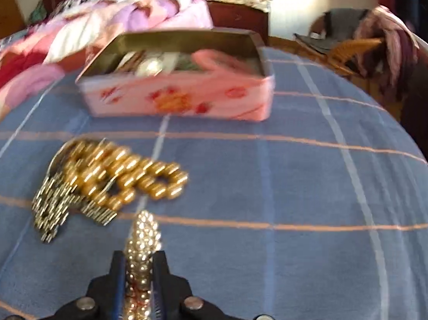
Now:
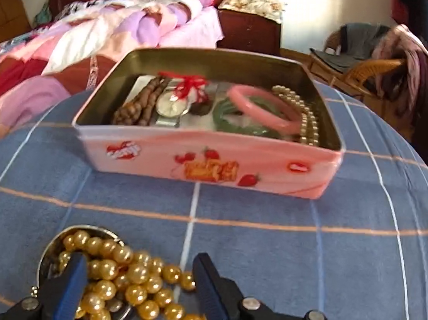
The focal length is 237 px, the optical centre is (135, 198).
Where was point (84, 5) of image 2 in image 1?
[78, 1]
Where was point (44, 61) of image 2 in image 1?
[44, 54]
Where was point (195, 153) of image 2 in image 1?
[162, 90]
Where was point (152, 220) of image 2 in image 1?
[133, 138]
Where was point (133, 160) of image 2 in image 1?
[119, 101]
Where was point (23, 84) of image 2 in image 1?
[26, 73]
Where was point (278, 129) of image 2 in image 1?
hidden
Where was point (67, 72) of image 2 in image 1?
[66, 61]
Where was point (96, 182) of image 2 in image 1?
[93, 122]
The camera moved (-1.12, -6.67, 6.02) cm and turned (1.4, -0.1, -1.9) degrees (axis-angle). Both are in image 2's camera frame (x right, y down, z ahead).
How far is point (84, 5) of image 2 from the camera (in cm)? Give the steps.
In image 1: (78, 1)
Lens distortion: too large to triangulate
Depth ≈ 156.1 cm
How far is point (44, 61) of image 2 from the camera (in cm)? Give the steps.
In image 1: (44, 54)
Lens distortion: too large to triangulate
Depth ≈ 64.5 cm
